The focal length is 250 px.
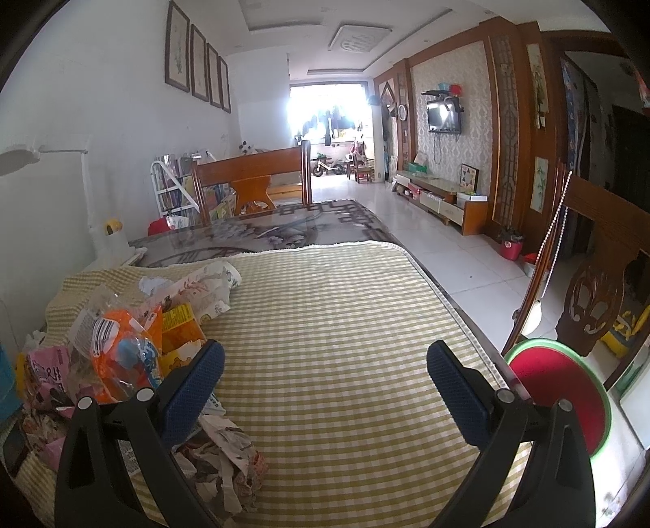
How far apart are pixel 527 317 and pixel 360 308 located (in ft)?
1.830

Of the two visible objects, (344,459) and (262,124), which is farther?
(262,124)

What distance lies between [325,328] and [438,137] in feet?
12.188

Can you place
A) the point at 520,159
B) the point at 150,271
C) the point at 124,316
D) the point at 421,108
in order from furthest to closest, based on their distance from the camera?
the point at 421,108 → the point at 520,159 → the point at 150,271 → the point at 124,316

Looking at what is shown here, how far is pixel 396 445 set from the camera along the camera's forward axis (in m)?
0.160

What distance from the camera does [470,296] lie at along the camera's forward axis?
1.520m

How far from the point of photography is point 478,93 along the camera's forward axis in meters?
1.852

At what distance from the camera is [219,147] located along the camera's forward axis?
7.446 feet

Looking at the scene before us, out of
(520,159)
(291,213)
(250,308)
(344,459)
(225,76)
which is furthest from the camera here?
(225,76)

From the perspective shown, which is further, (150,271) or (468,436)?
(150,271)

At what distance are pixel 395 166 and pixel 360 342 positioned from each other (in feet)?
16.015

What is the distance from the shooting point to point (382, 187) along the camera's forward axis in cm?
452.2

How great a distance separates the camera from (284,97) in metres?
3.063

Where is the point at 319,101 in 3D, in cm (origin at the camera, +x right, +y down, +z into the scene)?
(-12.1, -370.3, 445.7)

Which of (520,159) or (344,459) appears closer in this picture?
(344,459)

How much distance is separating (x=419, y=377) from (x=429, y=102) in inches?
154.47

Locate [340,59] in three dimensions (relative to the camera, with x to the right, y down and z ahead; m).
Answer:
(0.264, -3.761, 3.176)

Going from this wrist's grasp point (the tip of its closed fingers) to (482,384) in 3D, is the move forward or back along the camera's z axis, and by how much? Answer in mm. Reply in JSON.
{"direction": "back", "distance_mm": 61}

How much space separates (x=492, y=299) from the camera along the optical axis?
1.462 m

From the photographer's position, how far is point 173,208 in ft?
3.531

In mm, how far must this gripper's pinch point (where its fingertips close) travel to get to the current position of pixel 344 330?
162

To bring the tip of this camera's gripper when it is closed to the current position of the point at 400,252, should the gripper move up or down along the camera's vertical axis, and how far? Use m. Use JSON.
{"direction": "up", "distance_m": 0.075}

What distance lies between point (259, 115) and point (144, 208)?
9.822 feet

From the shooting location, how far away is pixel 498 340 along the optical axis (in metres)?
1.146

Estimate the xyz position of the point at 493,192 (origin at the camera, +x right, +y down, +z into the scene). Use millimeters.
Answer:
(1787, -863, 2117)

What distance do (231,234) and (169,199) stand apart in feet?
2.443

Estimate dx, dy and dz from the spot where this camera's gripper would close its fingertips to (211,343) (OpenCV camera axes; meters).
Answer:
(-0.050, -0.007, -0.034)
